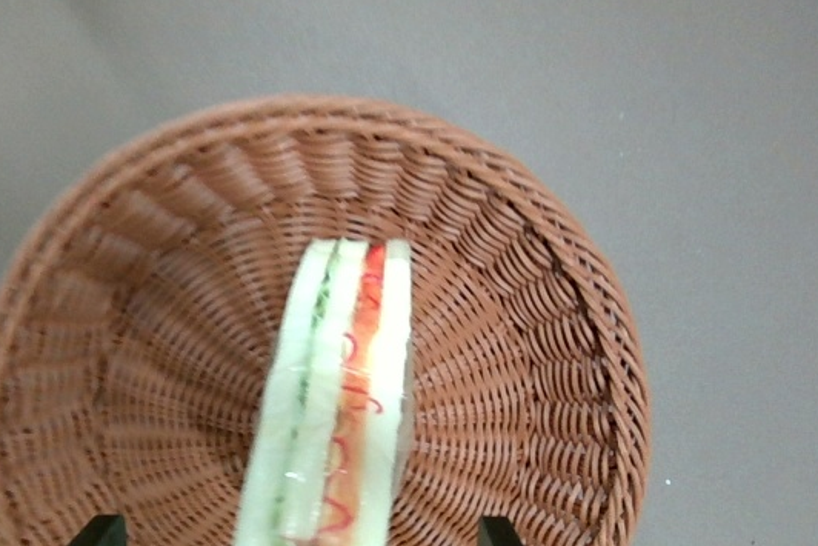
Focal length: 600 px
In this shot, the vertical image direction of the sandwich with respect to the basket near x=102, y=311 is down.
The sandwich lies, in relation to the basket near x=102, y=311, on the right side of it in the image.
